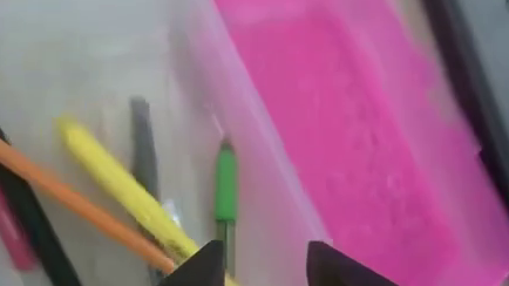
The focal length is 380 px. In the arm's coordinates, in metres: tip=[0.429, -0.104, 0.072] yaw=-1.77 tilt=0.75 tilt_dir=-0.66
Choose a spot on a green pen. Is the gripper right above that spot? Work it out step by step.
Green pen: pixel (226, 193)
Spot straight below the gripper: (188, 275)
Offset right in the picture ≈ 0.015 m
Offset up in the picture ≈ 0.039 m
Picture right, in the arm's axes = (cos(yaw), sin(yaw)) = (cos(-1.77), sin(-1.77)) = (-0.198, -0.980)
Picture up, in the arm's axes = (-sin(yaw), cos(yaw)) = (0.980, -0.198)
Move = offset right × picture right + offset up × picture up = 0.015 × (-0.198, -0.980) + 0.039 × (0.980, -0.198) = (0.035, -0.022) m
New position = tip + move = (0.429, -0.104) + (0.035, -0.022) = (0.464, -0.126) m
Length of the move = √(0.035² + (-0.022)²) = 0.041 m
Lined up (within 0.02 m)? 0.041 ≥ 0.02, so no
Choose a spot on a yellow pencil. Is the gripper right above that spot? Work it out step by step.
Yellow pencil: pixel (130, 188)
Spot straight below the gripper: (188, 275)
Offset right in the picture ≈ -0.032 m
Offset up in the picture ≈ 0.035 m
Picture right, in the arm's axes = (cos(yaw), sin(yaw)) = (cos(-1.77), sin(-1.77)) = (-0.198, -0.980)
Picture up, in the arm's axes = (-sin(yaw), cos(yaw)) = (0.980, -0.198)
Move = offset right × picture right + offset up × picture up = -0.032 × (-0.198, -0.980) + 0.035 × (0.980, -0.198) = (0.041, 0.024) m
New position = tip + move = (0.429, -0.104) + (0.041, 0.024) = (0.470, -0.080) m
Length of the move = √(0.041² + 0.024²) = 0.048 m
Lined up (within 0.02 m)? 0.048 ≥ 0.02, so no
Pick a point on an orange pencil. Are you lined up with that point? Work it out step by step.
Orange pencil: pixel (55, 188)
Spot straight below the gripper: (188, 275)
Offset right in the picture ≈ -0.061 m
Offset up in the picture ≈ 0.033 m
Picture right, in the arm's axes = (cos(yaw), sin(yaw)) = (cos(-1.77), sin(-1.77)) = (-0.198, -0.980)
Picture up, in the arm's axes = (-sin(yaw), cos(yaw)) = (0.980, -0.198)
Move = offset right × picture right + offset up × picture up = -0.061 × (-0.198, -0.980) + 0.033 × (0.980, -0.198) = (0.044, 0.053) m
New position = tip + move = (0.429, -0.104) + (0.044, 0.053) = (0.473, -0.051) m
Length of the move = √(0.044² + 0.053²) = 0.069 m
Lined up (within 0.02 m)? 0.069 ≥ 0.02, so no
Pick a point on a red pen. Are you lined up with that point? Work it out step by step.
Red pen: pixel (0, 209)
Spot straight below the gripper: (188, 275)
Offset right in the picture ≈ -0.080 m
Offset up in the picture ≈ 0.023 m
Picture right, in the arm's axes = (cos(yaw), sin(yaw)) = (cos(-1.77), sin(-1.77)) = (-0.198, -0.980)
Picture up, in the arm's axes = (-sin(yaw), cos(yaw)) = (0.980, -0.198)
Move = offset right × picture right + offset up × picture up = -0.080 × (-0.198, -0.980) + 0.023 × (0.980, -0.198) = (0.038, 0.074) m
New position = tip + move = (0.429, -0.104) + (0.038, 0.074) = (0.467, -0.030) m
Length of the move = √(0.038² + 0.074²) = 0.083 m
Lined up (within 0.02 m)? 0.083 ≥ 0.02, so no
